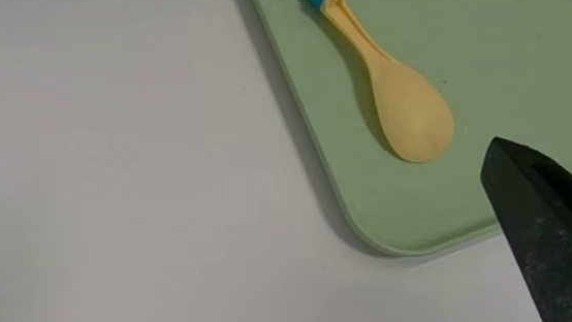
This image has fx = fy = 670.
Operator: I want to know how far the tray at [455, 143] is from the camera. In cm, please. Round it.
Robot: Approx. 38 cm
Operator: In three-dimensional space, how far apart are the point at [547, 40] and the tray at [455, 143]? In cm, please. Round it.
Robot: Approx. 9 cm
Operator: Depth reading at the point at [124, 202]? In cm, please. Round it.
Robot: Approx. 33 cm
Operator: How far is the point at [403, 192] located from the point at [98, 306]? In cm, please. Round it.
Robot: Approx. 17 cm
Operator: Depth ordering question: the point at [426, 124] in front of the point at [98, 306] relative to the camera? Answer yes or no.
Robot: No
Operator: From where this photo was taken, how far away is the point at [547, 40]? In cm, please. Round it.
Robot: Approx. 41 cm
Operator: distance the point at [457, 54] and the point at [426, 124]
In cm, please. Round it.
Robot: Approx. 5 cm
Operator: From where this photo was taken, how far away is the point at [457, 54]? In cm, please. Round it.
Robot: Approx. 40 cm
